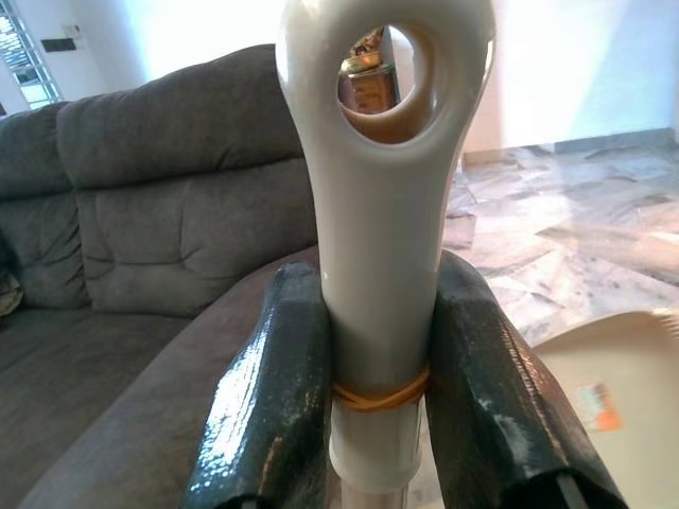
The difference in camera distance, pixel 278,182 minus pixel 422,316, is 767 millimeters.
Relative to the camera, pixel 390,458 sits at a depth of 94 millimeters.
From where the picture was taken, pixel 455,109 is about 61 millimeters away.
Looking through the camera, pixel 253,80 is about 818 millimeters away.
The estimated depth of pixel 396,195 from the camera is 61 millimeters.
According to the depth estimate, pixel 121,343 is 886 millimeters from the camera.
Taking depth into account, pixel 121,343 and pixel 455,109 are 968 millimeters apart.
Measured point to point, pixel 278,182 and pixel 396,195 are 801 millimeters apart.
